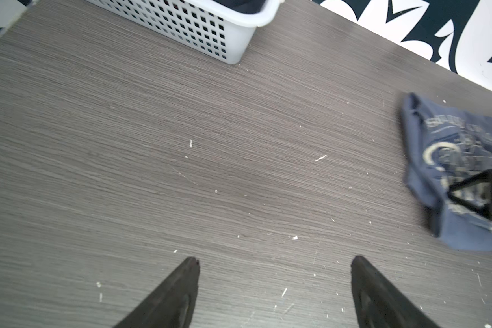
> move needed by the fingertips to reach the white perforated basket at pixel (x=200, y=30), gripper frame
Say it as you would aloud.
nine centimetres to the left, twelve centimetres up, twenty-three centimetres forward
